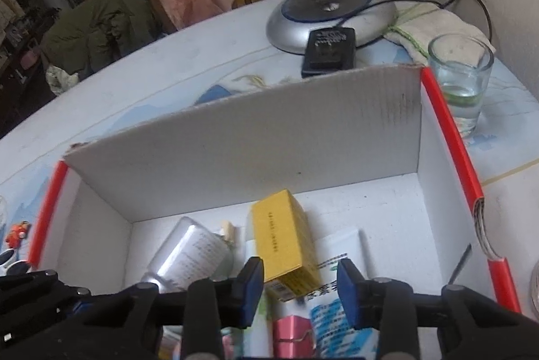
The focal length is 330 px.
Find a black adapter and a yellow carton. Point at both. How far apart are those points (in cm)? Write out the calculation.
Black adapter: pixel (329, 50), depth ≈ 31.8 cm
Yellow carton: pixel (284, 241), depth ≈ 20.8 cm
Difference in the image plane ≈ 17.7 cm
Depth difference = 31.8 - 20.8 = 11.0 cm
Straight-line distance = √(difference in the image plane² + depth difference²) = √(17.7² + 11.0²) = 20.8 cm
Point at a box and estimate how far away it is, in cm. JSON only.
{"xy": [264, 133], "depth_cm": 22.1}
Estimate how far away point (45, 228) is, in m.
0.189
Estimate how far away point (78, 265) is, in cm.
21.7
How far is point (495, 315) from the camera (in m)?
0.071
